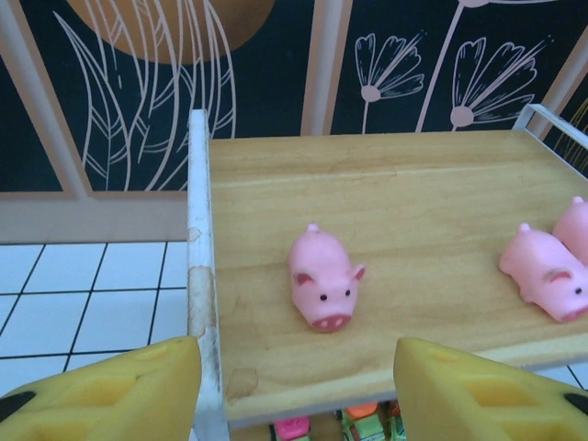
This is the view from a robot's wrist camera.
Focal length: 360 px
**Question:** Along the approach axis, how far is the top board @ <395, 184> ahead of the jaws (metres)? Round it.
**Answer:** 0.17 m or so.

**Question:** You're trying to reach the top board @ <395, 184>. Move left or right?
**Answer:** Right for the top board @ <395, 184>.

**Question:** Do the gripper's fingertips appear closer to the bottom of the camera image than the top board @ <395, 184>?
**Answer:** Yes.

